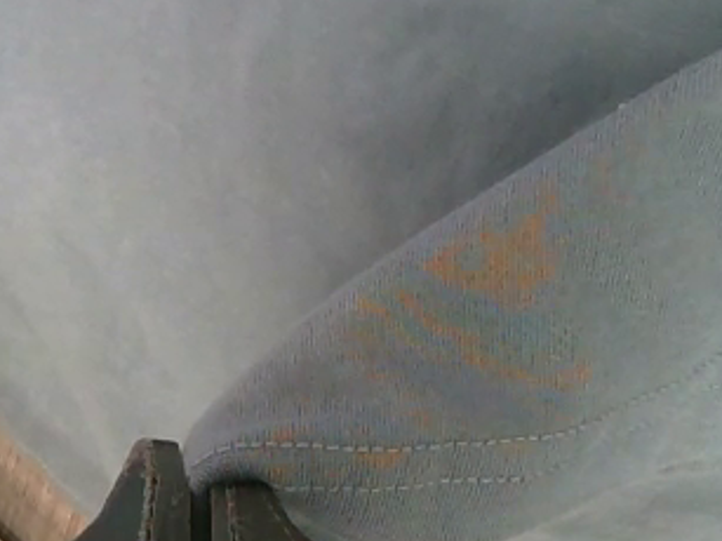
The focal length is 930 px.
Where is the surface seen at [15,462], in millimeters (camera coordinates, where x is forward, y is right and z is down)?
(312, -123, 68)

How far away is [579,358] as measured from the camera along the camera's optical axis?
169mm

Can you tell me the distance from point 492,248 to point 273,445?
54mm

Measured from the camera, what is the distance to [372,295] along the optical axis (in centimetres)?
16.1

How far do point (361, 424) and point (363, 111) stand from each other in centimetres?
7.8

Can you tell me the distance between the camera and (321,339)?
15.5cm

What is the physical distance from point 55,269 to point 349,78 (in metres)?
0.115

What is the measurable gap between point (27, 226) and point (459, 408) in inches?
6.32

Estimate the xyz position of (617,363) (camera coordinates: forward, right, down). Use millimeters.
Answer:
(172, 45, 17)

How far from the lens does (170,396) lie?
255 millimetres

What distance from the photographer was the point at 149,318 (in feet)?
0.826

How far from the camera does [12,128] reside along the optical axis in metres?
0.257

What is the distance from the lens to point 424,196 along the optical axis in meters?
0.201

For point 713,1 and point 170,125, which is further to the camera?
point 170,125

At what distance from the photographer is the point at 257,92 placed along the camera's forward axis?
0.214m

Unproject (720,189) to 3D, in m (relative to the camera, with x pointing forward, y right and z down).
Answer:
(0.169, 0.060, -0.013)

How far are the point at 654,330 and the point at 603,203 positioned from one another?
2.5 centimetres

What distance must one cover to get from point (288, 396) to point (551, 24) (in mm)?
85

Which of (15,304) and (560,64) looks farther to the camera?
(15,304)

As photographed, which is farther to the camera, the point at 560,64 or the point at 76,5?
the point at 76,5

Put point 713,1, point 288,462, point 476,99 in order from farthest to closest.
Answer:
1. point 476,99
2. point 713,1
3. point 288,462

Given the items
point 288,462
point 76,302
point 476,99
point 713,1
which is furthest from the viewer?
point 76,302

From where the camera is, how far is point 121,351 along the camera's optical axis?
0.854ft
